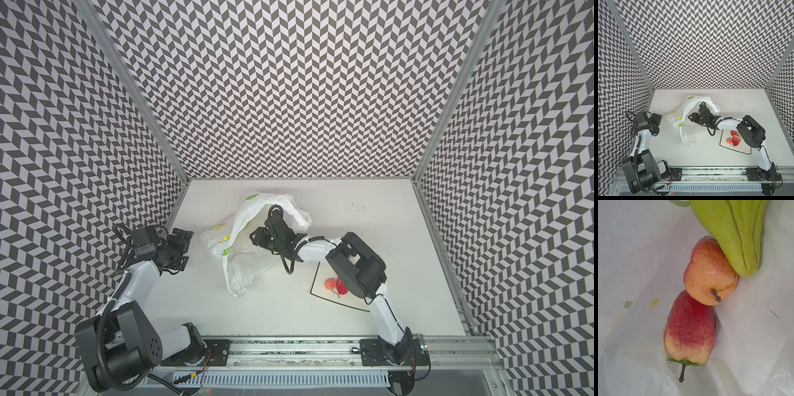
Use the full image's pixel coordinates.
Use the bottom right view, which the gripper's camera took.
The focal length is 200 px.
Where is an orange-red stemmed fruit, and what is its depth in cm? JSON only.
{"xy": [708, 274], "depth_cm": 16.6}
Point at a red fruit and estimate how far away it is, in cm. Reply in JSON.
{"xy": [690, 327], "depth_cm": 18.3}
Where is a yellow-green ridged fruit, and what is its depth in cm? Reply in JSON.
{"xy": [728, 207], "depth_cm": 14.0}
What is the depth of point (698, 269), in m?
0.17
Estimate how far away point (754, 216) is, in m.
0.14
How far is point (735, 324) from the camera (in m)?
0.19
